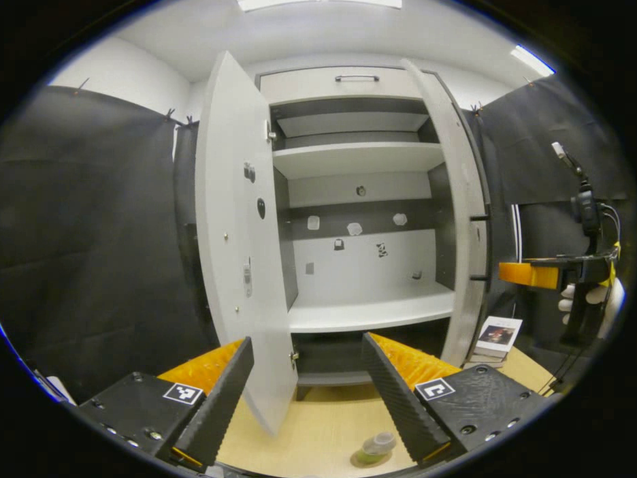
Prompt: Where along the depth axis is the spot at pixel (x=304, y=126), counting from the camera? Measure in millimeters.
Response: 579 mm

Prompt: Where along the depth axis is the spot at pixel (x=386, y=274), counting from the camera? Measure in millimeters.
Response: 681 mm

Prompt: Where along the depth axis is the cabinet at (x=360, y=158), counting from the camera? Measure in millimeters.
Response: 513 mm

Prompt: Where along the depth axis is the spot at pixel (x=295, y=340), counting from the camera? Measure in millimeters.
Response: 480 mm

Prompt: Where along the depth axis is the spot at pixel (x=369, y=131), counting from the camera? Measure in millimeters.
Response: 647 mm

